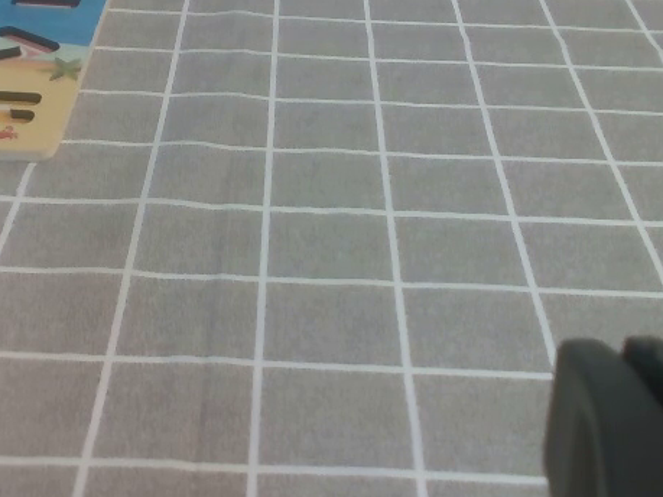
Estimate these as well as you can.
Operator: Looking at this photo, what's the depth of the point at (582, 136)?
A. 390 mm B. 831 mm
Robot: A.
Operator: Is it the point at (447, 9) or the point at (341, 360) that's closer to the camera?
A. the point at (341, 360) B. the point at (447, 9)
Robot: A.
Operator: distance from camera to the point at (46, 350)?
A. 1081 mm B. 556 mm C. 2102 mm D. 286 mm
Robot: D.
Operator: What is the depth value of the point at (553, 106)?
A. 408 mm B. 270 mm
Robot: A.
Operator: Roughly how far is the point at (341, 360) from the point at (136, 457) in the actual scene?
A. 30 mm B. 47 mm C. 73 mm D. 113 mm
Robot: C.
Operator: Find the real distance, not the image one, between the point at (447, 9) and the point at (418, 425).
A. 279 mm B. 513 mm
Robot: A.
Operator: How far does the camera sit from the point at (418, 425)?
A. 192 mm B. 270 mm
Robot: B.
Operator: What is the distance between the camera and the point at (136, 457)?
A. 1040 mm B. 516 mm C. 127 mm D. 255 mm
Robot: D.
